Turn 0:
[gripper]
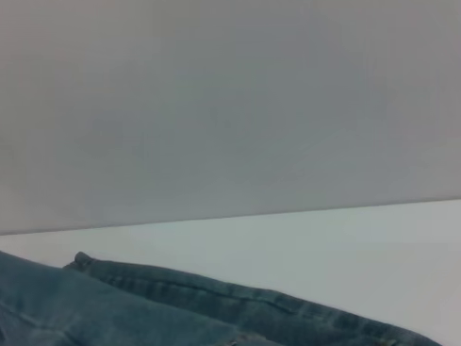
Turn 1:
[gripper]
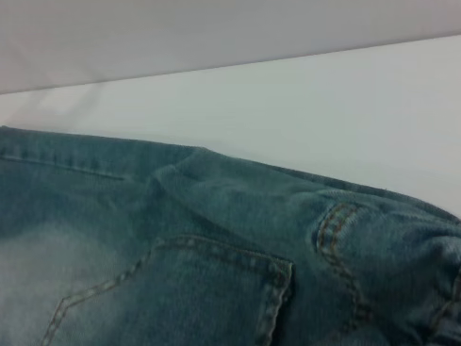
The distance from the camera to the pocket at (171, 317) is 0.290 meters.
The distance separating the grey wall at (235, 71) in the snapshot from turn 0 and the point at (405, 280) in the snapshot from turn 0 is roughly 0.182 meters.
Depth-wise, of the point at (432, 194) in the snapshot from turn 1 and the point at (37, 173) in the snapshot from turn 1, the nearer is the point at (432, 194) in the snapshot from turn 1.
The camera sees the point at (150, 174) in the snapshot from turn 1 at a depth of 0.372 meters.
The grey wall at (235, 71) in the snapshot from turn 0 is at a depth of 0.408 meters.
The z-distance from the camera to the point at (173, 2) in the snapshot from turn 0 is 0.395 meters.
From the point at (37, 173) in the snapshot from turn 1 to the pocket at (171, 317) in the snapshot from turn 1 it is 0.204 meters.
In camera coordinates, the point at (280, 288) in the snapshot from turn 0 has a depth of 0.406 meters.
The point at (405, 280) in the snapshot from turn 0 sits 0.355 meters from the camera.
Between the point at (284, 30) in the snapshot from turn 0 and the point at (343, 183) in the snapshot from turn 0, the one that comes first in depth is the point at (284, 30) in the snapshot from turn 0.
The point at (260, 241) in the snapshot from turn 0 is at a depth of 0.468 meters.
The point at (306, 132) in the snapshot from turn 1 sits 0.347 meters from the camera.
